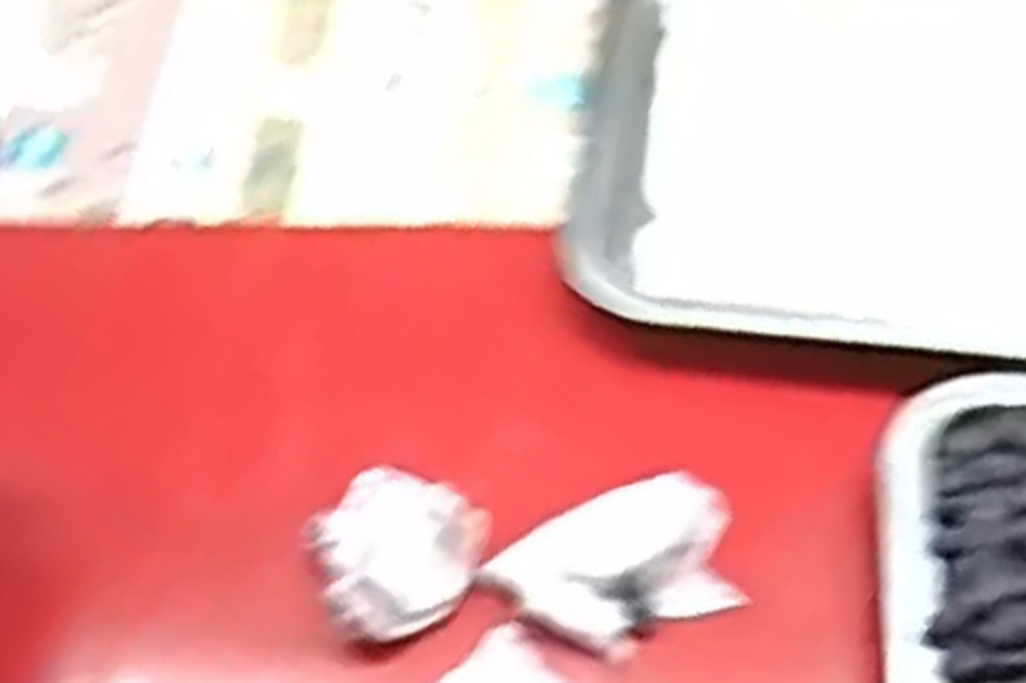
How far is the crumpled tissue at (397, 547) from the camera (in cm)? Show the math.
Opposite edges: (305, 538), (488, 538)
Physical size: about 5.4 cm
Size in pixels = 488 - 305 = 183 px
Focal length: about 1520 px
Depth = focal length * physical size / size in pixels = 1520 * 5.4 / 183 = 44.9 cm
